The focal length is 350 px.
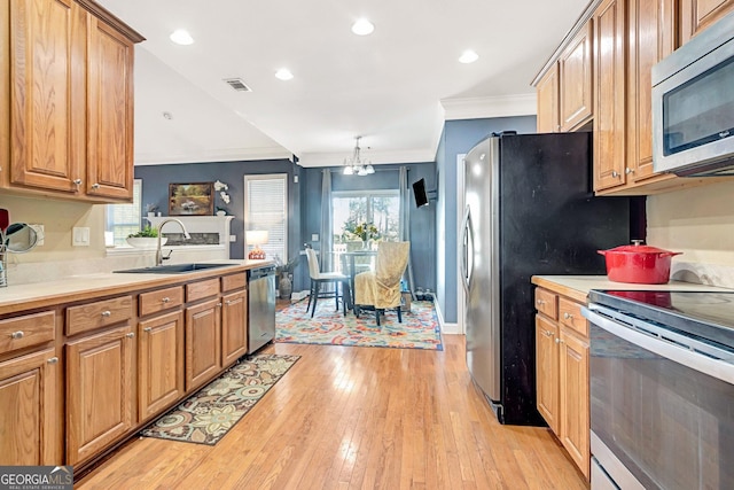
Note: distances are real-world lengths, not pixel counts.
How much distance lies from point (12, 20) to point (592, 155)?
2.98m

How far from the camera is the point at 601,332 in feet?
4.42

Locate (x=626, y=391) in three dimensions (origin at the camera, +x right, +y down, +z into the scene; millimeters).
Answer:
(870, 492, 1188)

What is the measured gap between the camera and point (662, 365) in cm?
101

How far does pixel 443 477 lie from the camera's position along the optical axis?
164 centimetres

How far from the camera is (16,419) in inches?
52.2

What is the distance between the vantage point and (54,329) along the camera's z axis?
4.82ft

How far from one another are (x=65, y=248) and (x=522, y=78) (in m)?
3.99

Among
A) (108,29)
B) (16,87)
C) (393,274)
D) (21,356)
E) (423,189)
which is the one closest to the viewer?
(21,356)

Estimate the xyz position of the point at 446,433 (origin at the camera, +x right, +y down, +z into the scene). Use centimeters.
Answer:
(46, 108, 203)

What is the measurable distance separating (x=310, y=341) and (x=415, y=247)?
3.37 meters

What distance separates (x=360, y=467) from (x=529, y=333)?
4.00 ft

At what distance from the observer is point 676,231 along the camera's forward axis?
1.87 m

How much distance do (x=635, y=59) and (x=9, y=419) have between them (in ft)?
9.83

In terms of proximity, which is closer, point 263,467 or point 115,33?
point 263,467

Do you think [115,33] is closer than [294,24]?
Yes

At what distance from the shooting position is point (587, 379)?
1.51m

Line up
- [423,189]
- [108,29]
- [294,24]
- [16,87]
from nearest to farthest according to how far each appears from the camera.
1. [16,87]
2. [108,29]
3. [294,24]
4. [423,189]

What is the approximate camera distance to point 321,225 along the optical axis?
271 inches

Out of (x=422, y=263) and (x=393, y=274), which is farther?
(x=422, y=263)

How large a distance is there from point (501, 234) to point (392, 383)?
55.6 inches

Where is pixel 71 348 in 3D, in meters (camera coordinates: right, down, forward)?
(-1.28, 0.45, 1.54)

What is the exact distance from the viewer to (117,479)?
5.32ft
